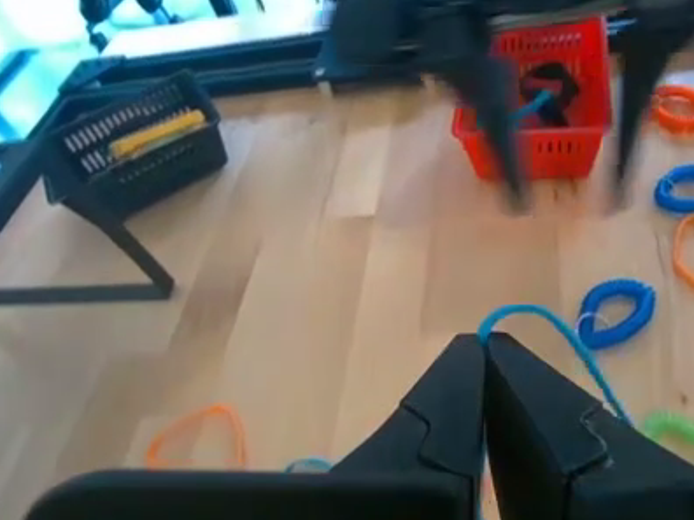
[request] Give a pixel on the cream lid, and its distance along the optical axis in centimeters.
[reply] Cream lid not found.
